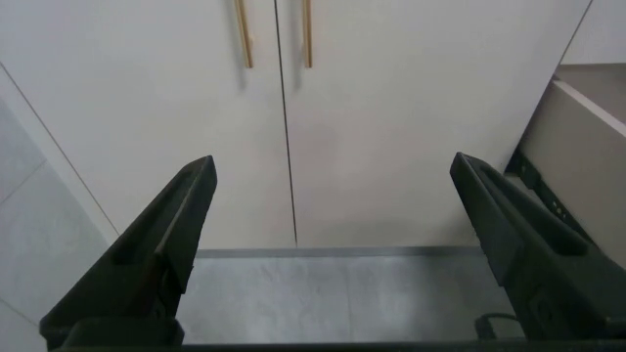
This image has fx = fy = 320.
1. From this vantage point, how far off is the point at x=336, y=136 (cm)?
It's roughly 55.5 centimeters from the lens.
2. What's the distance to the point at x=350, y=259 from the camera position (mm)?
I'd say 910 millimeters.
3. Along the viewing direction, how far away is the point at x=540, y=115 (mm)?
Its depth is about 545 millimeters.
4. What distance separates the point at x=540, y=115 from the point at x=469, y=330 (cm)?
Estimated: 52.0 centimeters.
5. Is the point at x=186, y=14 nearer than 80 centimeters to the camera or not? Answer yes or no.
Yes.
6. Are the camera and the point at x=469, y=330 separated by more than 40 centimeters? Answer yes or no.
Yes.
